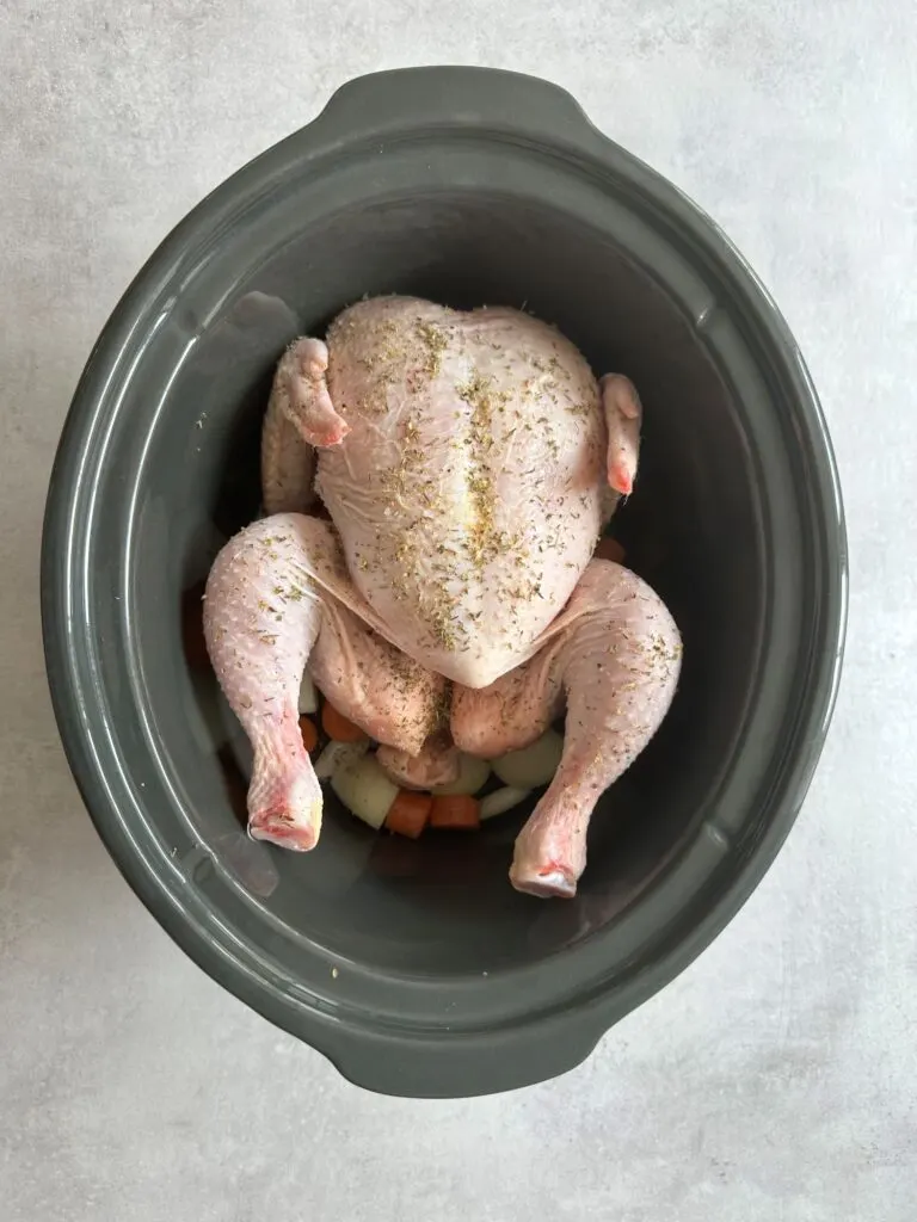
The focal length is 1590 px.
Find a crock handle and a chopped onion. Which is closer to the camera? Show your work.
Crock handle: pixel (455, 104), depth ~ 49.7 cm
Chopped onion: pixel (364, 790), depth ~ 60.6 cm
Comparison: 49.7 < 60.6
Answer: crock handle
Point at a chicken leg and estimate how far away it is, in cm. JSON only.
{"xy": [601, 714], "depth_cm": 55.1}
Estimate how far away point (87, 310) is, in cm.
62.0
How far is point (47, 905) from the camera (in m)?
0.632
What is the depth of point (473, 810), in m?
0.614
